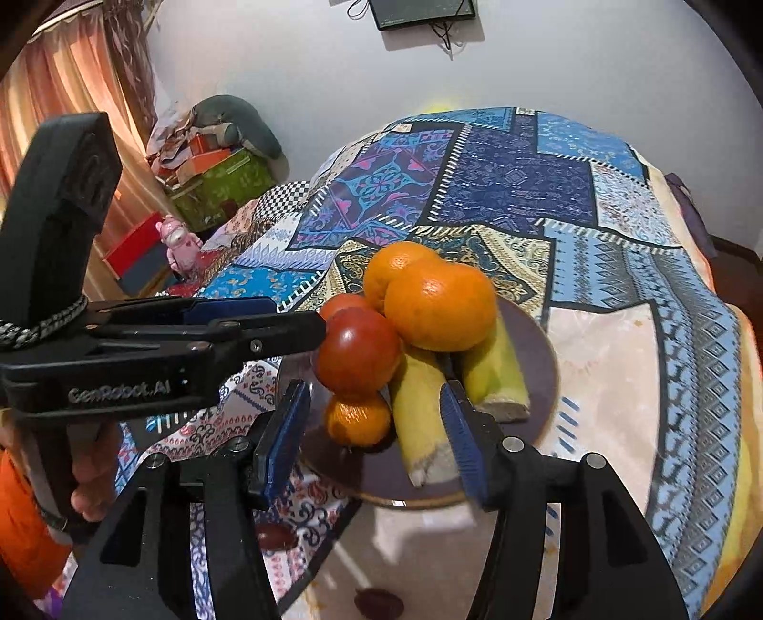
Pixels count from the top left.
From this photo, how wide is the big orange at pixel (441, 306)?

0.062 meters

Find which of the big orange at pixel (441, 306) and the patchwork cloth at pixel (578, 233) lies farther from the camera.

the patchwork cloth

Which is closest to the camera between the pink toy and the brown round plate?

the brown round plate

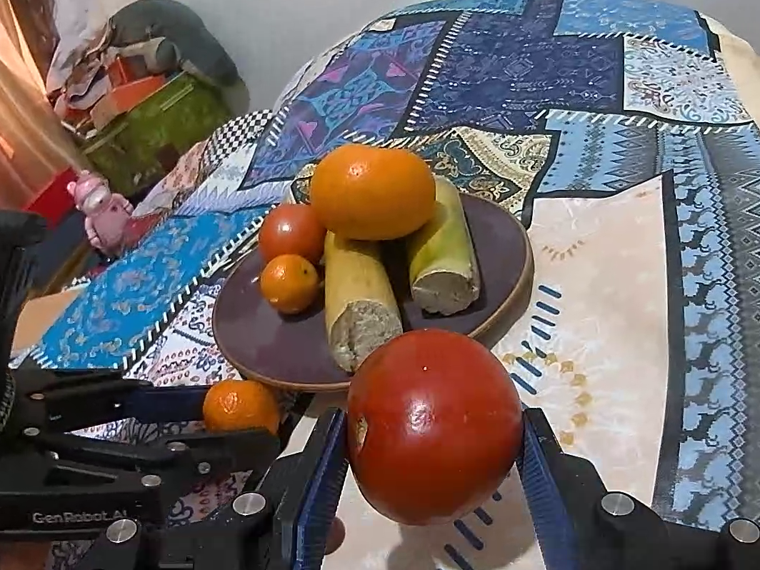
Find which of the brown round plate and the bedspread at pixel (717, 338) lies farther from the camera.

the brown round plate

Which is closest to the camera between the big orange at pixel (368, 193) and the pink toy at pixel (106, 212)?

the big orange

